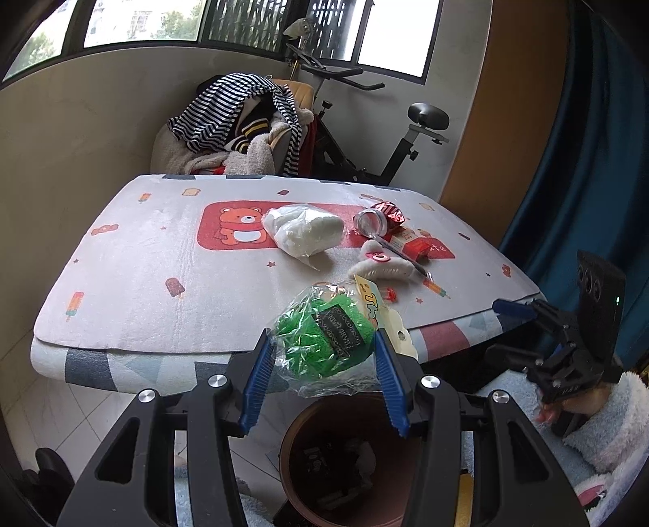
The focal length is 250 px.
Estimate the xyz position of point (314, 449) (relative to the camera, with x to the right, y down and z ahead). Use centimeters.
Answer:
(-1.8, 40.1, 45.1)

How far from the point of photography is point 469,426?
0.06m

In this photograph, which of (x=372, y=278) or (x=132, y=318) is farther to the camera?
(x=372, y=278)

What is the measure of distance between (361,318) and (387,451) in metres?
0.49

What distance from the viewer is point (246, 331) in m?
0.26

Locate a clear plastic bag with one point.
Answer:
(328,345)

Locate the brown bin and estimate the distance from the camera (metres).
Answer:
(348, 453), 0.453 metres

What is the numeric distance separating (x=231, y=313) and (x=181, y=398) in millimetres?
210

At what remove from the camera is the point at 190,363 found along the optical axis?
214 mm

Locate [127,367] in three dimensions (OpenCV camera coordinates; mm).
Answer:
(-204, 103, 186)

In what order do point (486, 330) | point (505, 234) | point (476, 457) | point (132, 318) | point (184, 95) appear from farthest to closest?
point (184, 95), point (505, 234), point (486, 330), point (132, 318), point (476, 457)

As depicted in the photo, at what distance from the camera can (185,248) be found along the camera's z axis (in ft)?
1.13

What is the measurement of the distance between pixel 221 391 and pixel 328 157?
1.38m

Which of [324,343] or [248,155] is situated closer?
[324,343]

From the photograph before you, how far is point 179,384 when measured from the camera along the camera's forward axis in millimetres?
197

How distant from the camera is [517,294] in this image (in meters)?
0.42

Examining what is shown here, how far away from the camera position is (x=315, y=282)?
0.34m

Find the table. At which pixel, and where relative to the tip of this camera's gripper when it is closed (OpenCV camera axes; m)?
(121,264), offset (-0.301, -0.043, 0.155)

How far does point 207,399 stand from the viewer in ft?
0.22

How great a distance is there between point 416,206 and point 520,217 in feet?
1.32

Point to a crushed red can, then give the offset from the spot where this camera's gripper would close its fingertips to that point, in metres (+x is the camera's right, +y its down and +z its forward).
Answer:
(379, 216), offset (0.101, -0.129, 0.299)
